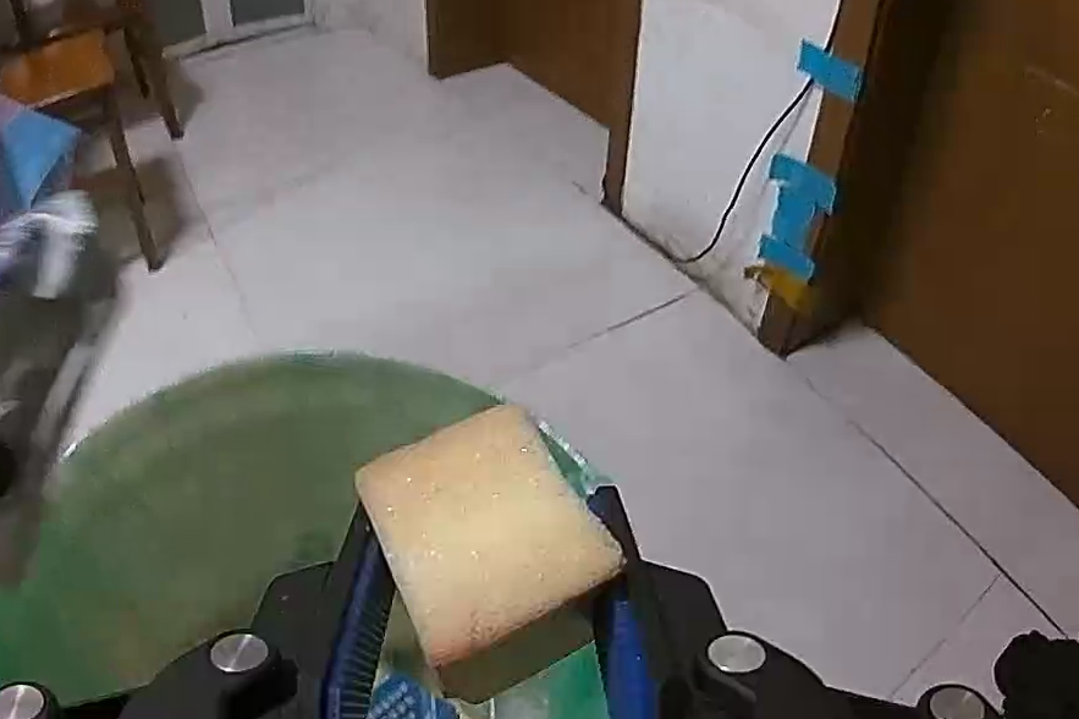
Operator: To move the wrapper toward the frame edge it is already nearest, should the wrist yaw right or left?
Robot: right
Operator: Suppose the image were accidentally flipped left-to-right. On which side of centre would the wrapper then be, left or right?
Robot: right
